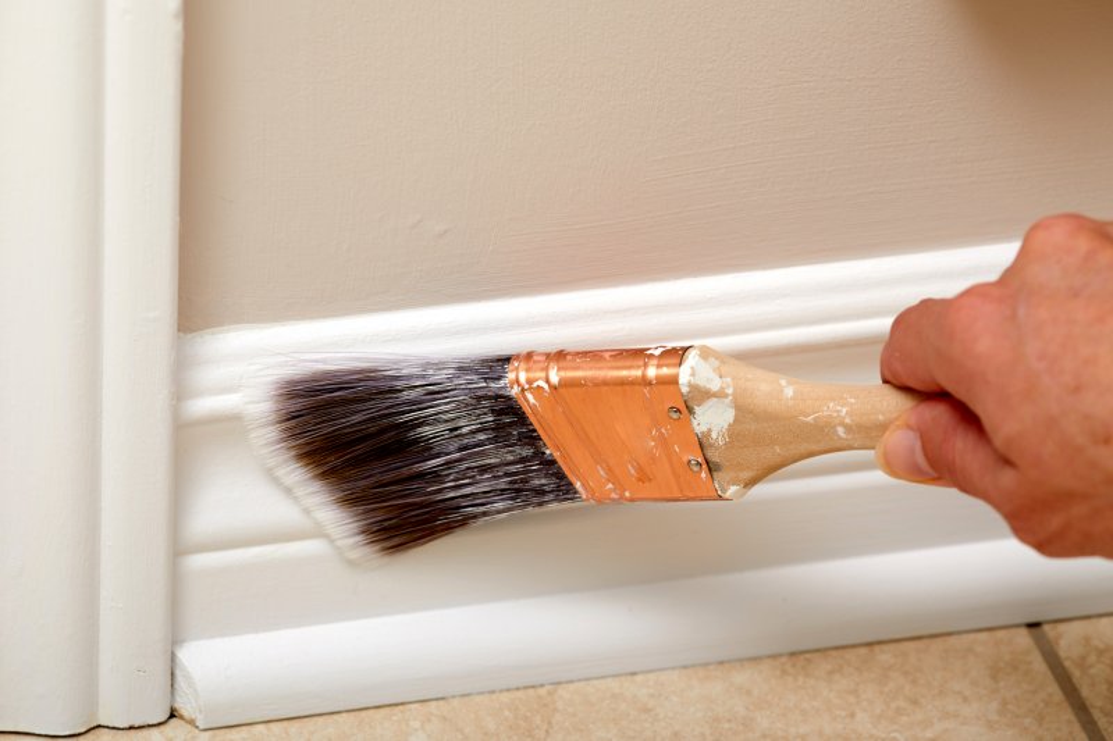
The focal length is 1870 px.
[request] Set the gripper width for the orange metal ferrule at (615, 423): how wide is it (cm)? Return JSON.
[reply] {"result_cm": 6.4}
[request] Can you tell me whether the brush bristles at (401, 446) or the orange metal ferrule at (615, 423) is the bigger object? Return JSON.
[reply] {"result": "brush bristles"}
[request] What's the end-to-end length of the paintbrush at (534, 435) (cm)? Return JSON.
[reply] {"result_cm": 26.5}
[request] What would you say the width of the paintbrush at (534, 435) is (cm)? Return JSON.
[reply] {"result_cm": 6.0}
[request] Give me the direct distance from the wooden brush handle at (778, 416) to the paintbrush at (534, 435). (Unit: cm) Return JSON.
[reply] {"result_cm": 10.6}
